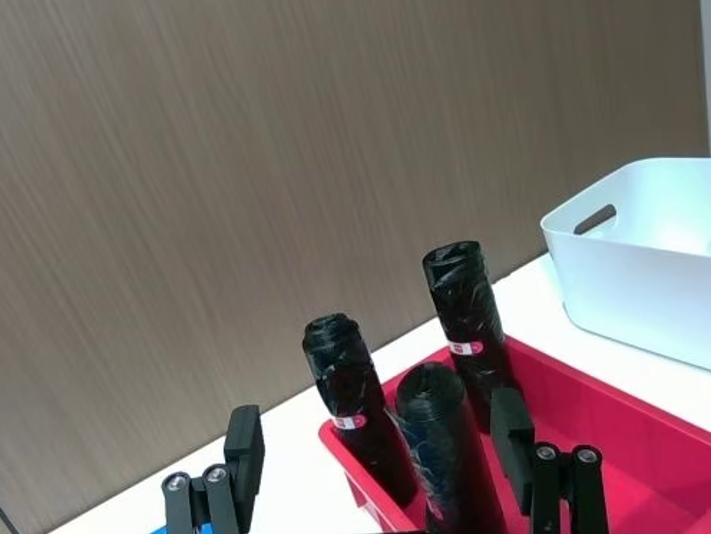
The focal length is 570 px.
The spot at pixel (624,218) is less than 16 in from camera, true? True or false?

false

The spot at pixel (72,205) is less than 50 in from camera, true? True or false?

true

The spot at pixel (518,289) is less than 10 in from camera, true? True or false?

false

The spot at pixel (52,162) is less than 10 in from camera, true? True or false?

false

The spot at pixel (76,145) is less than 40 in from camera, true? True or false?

true

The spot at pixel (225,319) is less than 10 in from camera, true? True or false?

false

